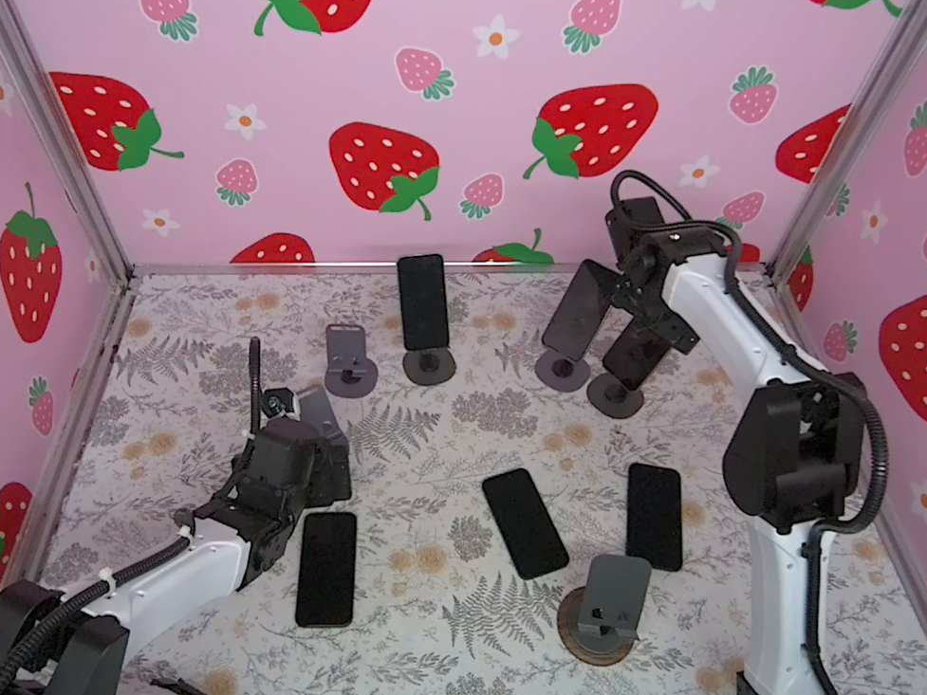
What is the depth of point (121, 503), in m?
0.952
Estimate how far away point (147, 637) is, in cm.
50.7
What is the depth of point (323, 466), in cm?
82.0
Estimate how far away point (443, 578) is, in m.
0.887
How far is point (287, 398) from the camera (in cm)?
81.1
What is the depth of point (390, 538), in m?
0.922
